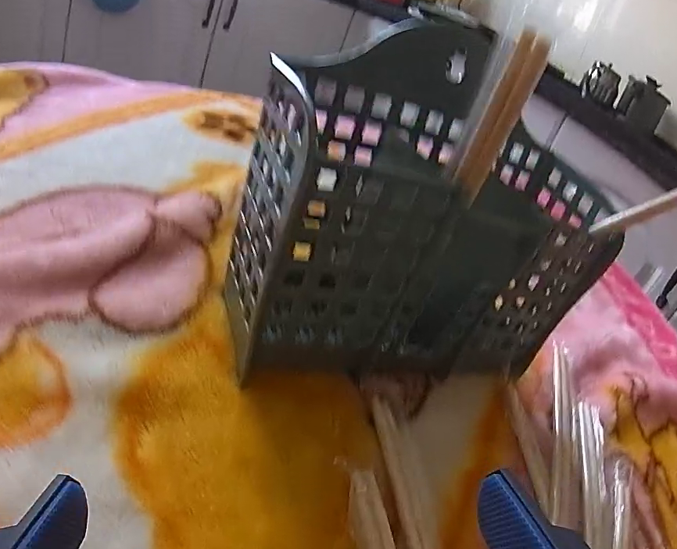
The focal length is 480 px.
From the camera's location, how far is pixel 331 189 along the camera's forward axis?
0.16m

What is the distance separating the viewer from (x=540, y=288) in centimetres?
22.9

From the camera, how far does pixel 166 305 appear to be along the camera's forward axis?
0.22 metres

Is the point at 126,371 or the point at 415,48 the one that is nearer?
the point at 126,371

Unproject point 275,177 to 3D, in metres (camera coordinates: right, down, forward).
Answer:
(-0.022, -0.036, 0.175)

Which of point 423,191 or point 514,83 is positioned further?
point 423,191

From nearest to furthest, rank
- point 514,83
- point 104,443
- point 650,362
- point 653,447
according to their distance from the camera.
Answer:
point 514,83 < point 104,443 < point 653,447 < point 650,362

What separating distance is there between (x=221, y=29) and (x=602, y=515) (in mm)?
1393

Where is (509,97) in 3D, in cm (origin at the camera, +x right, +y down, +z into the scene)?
(5.2, -5.5, 13.4)

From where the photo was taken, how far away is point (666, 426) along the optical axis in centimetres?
31.4

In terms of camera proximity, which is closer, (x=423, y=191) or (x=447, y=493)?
(x=423, y=191)

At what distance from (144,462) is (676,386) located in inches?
16.44

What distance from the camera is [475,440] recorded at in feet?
0.73

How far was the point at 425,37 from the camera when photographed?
0.20 metres

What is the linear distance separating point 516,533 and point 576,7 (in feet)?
5.70

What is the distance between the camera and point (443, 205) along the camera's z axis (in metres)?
0.18

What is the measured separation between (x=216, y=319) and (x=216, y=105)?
0.34 m

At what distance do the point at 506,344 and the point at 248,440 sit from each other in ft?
0.50

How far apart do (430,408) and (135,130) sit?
0.33 metres

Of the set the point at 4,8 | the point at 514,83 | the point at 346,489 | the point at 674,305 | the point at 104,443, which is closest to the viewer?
the point at 514,83

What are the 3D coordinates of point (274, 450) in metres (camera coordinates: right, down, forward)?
(-0.024, 0.068, 0.178)

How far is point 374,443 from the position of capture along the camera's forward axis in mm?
199

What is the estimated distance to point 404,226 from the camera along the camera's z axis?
178 millimetres
